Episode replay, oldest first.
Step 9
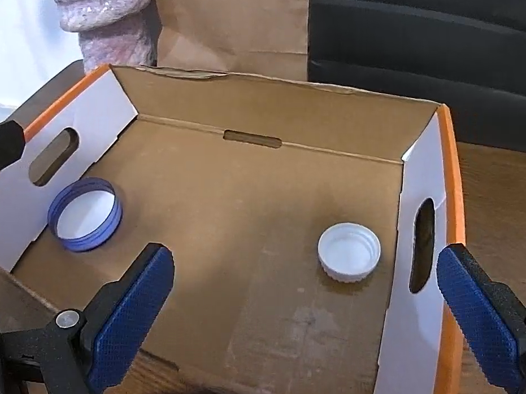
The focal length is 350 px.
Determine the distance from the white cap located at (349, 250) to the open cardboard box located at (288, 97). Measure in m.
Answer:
0.135 meters.
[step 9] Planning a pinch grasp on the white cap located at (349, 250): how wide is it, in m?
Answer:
0.041 meters.
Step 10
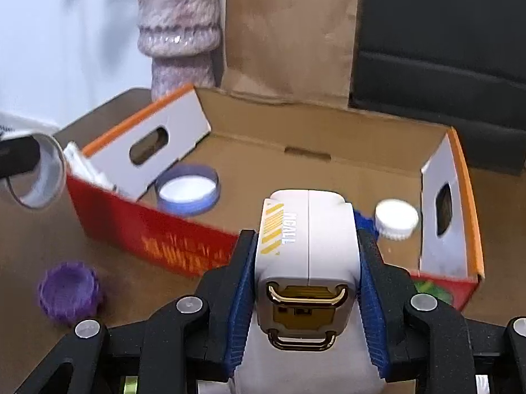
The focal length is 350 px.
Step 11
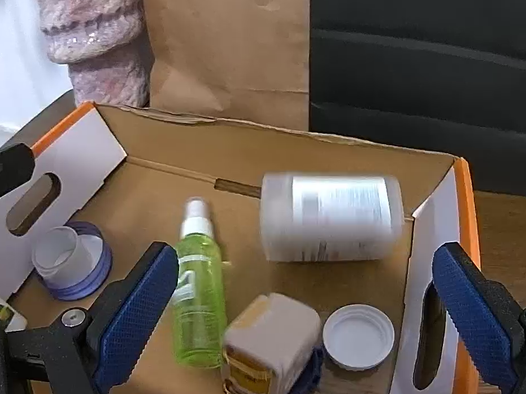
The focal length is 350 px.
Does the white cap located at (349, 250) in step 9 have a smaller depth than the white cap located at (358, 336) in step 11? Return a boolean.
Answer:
False
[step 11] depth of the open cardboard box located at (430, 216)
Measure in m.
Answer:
0.225 meters.
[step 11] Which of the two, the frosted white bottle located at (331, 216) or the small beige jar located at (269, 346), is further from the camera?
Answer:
The frosted white bottle.
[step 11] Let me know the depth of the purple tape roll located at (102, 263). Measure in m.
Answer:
0.210 meters.
